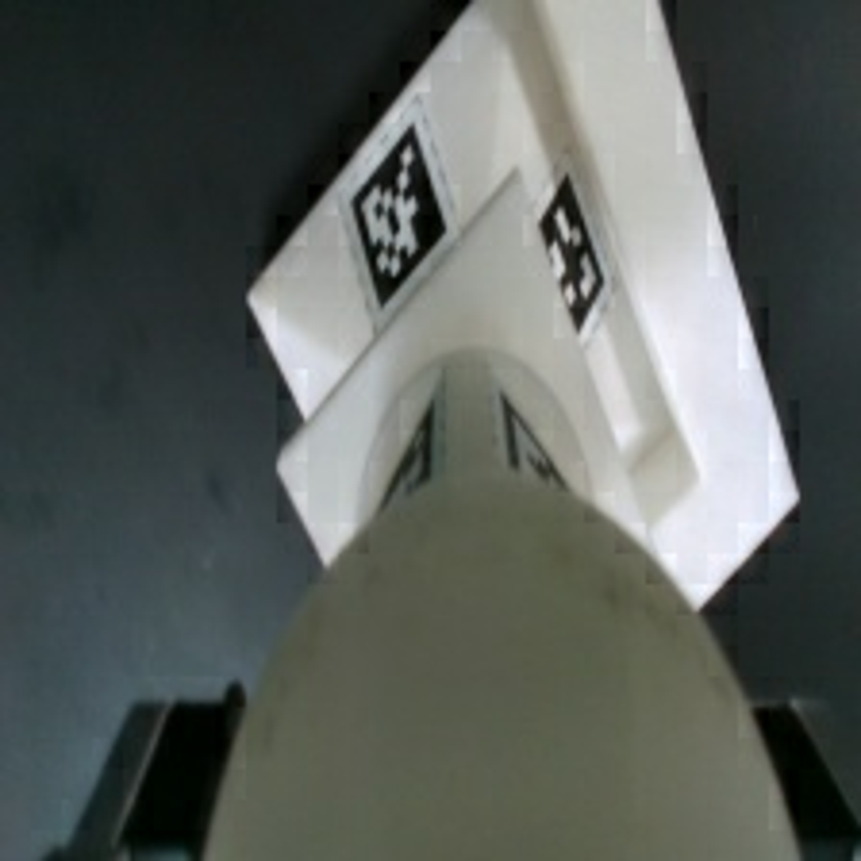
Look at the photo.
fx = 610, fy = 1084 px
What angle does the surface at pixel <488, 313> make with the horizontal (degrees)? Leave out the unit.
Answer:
5
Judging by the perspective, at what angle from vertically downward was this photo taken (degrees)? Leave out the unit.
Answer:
23
